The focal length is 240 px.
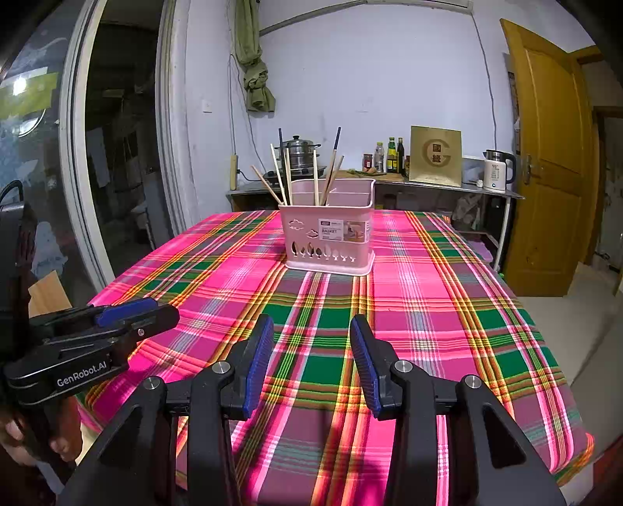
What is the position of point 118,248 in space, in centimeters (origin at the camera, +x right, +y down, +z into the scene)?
(-255.0, -16.6, 244.8)

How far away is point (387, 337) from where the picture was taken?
0.247 meters

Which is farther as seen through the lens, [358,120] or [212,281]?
[358,120]

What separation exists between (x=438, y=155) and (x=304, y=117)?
1.025m

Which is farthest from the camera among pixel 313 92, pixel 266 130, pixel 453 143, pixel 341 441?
pixel 266 130

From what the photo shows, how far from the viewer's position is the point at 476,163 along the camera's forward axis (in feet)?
3.737

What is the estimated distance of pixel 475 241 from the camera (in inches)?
53.42

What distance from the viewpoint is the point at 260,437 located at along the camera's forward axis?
0.501ft

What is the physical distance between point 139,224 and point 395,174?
2.609 meters

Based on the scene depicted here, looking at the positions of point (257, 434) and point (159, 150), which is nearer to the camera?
point (257, 434)

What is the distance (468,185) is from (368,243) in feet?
4.091

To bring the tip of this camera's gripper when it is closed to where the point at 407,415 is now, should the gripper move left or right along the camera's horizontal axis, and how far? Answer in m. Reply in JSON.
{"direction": "right", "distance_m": 0.027}

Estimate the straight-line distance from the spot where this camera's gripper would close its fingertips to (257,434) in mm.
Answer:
117

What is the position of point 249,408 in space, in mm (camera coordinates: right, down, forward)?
(-19, 47, 64)

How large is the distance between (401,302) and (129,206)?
134.93 inches

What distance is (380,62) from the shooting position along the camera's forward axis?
1206mm

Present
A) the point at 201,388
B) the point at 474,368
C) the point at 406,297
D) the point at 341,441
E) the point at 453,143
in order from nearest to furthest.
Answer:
the point at 201,388, the point at 341,441, the point at 474,368, the point at 406,297, the point at 453,143

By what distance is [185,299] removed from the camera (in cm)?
33.9

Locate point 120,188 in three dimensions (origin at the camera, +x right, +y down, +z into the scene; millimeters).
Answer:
(-2428, -939, 2258)

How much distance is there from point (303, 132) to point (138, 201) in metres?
2.294

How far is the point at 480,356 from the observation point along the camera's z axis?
0.194 metres

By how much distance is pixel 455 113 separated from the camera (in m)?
1.205

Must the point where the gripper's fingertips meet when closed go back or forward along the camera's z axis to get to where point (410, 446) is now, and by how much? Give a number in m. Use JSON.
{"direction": "back", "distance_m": 0.086}

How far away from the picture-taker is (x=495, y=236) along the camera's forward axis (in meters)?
1.201

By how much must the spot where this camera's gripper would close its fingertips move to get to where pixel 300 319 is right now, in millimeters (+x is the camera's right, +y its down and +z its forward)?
(-13, 35, 160)

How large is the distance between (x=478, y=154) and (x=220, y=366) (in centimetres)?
190.4

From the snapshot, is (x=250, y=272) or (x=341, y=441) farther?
(x=250, y=272)
